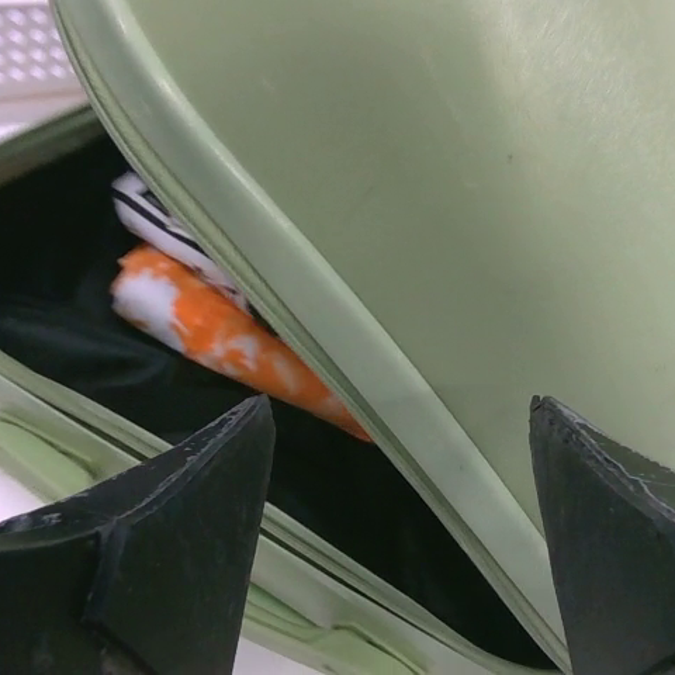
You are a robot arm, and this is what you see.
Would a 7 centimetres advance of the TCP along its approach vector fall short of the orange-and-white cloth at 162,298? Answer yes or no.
Yes.
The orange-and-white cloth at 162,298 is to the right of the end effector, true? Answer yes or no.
No.
